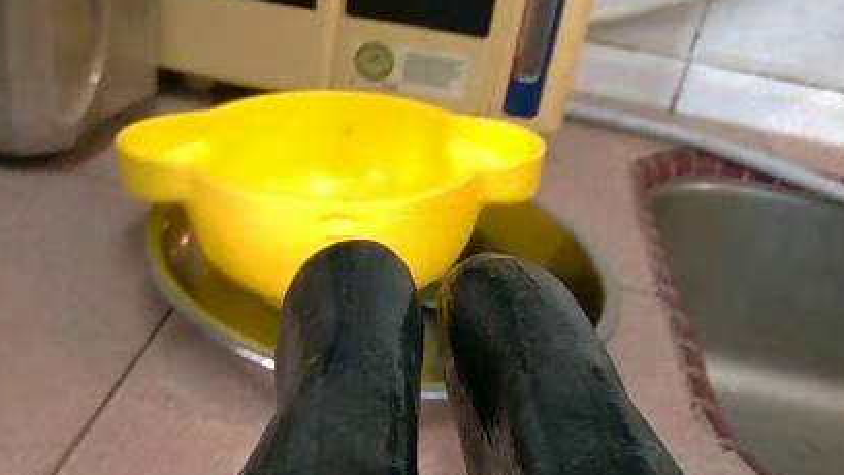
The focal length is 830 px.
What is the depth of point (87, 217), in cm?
33.2
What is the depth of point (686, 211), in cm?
50.8
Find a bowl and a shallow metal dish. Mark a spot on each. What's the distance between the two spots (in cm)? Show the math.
Bowl: pixel (322, 160), depth ≈ 32.8 cm
Shallow metal dish: pixel (533, 224), depth ≈ 33.1 cm
Gap across the image ≈ 8.7 cm
Depth gap = 33.1 - 32.8 = 0.3 cm
Straight-line distance = sqrt(gap across the image^2 + depth gap^2) = sqrt(8.7^2 + 0.3^2) = 8.7 cm
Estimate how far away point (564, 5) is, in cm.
39.4
